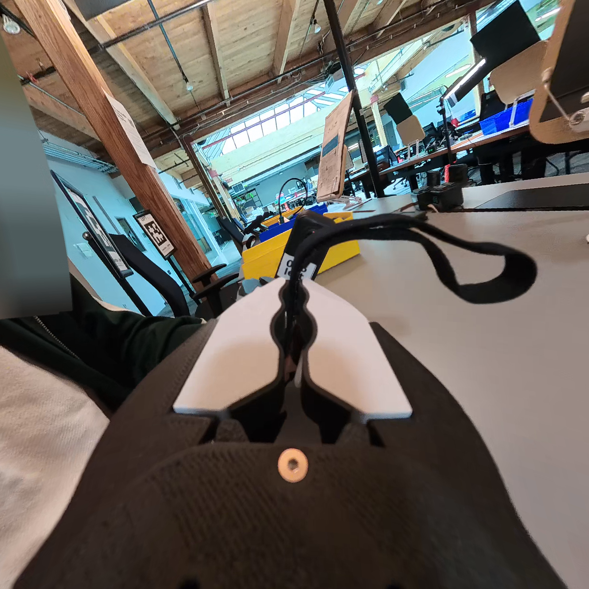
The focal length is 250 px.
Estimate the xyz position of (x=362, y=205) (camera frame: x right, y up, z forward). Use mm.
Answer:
(339, 440, 1229)

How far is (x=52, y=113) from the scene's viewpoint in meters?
3.352

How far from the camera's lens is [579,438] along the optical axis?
0.146 m

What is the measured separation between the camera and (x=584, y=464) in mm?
135

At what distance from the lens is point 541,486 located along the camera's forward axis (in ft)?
0.442

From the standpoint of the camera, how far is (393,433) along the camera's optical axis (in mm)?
61

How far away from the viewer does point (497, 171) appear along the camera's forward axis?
2.265 meters

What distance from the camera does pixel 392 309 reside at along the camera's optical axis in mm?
343

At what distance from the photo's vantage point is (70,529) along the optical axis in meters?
0.045

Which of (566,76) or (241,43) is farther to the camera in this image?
(241,43)

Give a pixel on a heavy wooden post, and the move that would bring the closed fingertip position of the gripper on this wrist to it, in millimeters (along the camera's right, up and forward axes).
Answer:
(105, 127), offset (-1175, 1029, 1391)

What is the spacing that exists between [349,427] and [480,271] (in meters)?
0.368

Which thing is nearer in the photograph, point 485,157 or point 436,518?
point 436,518

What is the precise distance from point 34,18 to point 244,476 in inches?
96.86

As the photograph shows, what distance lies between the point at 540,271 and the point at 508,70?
1.964m

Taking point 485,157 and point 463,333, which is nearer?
point 463,333

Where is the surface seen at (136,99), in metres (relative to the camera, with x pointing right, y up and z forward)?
(-2.634, 3.255, 4.133)
